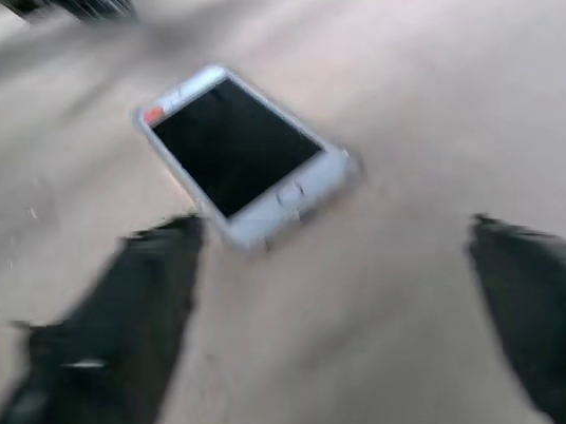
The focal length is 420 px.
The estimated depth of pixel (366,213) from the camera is 14.1cm.
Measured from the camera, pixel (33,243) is 18.3cm away.
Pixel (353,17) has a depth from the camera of 21.1cm.
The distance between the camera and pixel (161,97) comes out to 22.0cm.
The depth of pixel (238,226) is 15.4cm.
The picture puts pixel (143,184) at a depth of 18.6cm.
